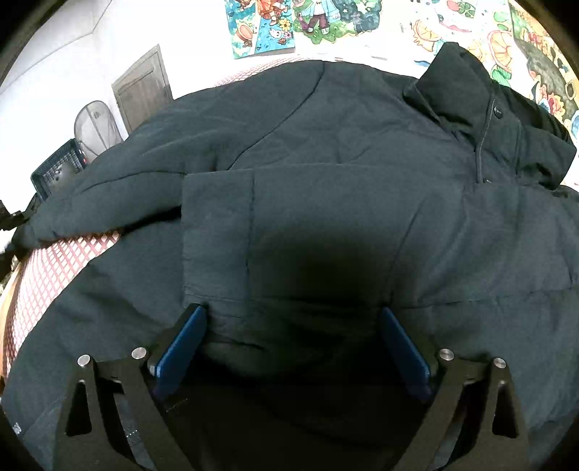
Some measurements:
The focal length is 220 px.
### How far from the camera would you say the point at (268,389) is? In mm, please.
approx. 94 millimetres

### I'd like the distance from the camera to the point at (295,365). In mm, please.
approx. 100 millimetres

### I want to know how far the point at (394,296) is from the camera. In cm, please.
approx. 10.5 centimetres

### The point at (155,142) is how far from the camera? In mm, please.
approx. 146 millimetres

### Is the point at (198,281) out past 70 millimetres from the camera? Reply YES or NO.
YES

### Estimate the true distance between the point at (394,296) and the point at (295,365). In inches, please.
approx. 2.4 inches

